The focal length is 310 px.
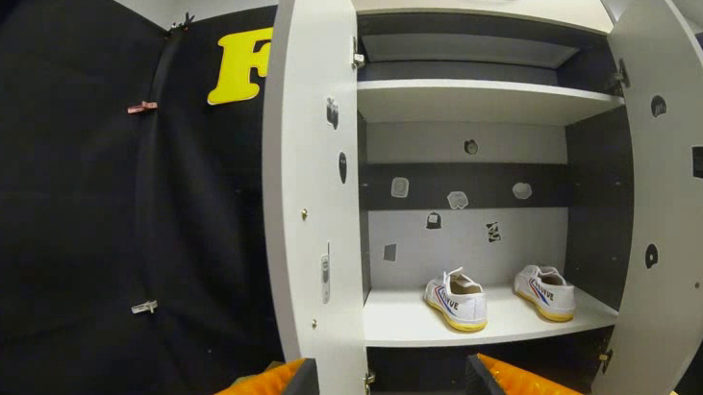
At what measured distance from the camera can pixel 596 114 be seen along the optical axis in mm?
472

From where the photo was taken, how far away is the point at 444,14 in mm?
430

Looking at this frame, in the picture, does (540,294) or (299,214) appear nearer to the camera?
(299,214)

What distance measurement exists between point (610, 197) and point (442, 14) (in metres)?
0.501

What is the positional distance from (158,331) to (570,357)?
122.6 centimetres

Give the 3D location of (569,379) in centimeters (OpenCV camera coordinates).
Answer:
(45.1, 43.6, 41.5)

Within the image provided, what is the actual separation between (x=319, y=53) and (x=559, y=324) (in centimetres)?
57.6

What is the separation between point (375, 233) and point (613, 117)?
1.998ft

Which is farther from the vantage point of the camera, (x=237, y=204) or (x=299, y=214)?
(x=237, y=204)

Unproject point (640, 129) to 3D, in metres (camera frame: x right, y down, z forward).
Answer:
(0.461, -0.140, 0.319)

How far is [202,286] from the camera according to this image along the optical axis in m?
0.895

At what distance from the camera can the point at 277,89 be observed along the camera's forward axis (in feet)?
0.629

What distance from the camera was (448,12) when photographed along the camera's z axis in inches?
16.63

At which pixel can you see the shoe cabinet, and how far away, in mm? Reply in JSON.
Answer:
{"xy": [480, 102], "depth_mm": 522}

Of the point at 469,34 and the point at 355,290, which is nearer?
the point at 355,290

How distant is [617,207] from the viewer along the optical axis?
1.355ft

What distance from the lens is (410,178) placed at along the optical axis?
71.0 centimetres

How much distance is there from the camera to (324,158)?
28.4 cm
